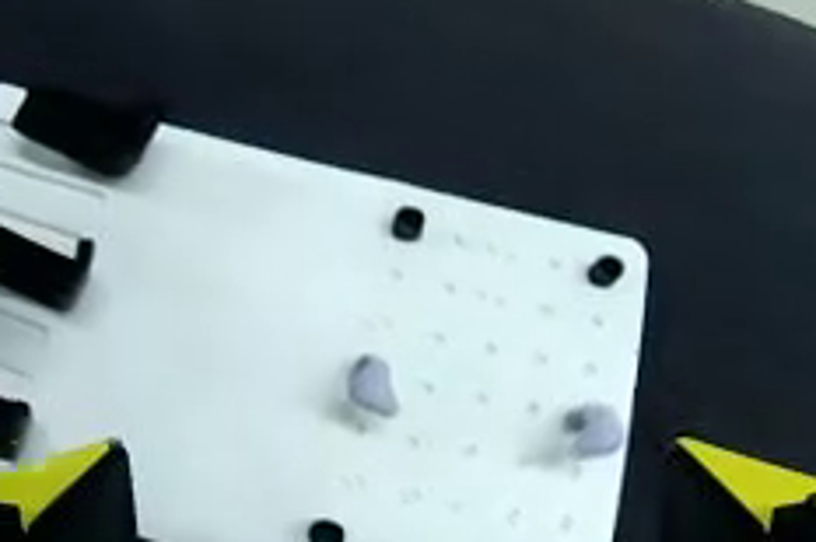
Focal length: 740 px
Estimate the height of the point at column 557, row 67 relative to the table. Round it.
0 cm
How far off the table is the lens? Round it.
27 cm
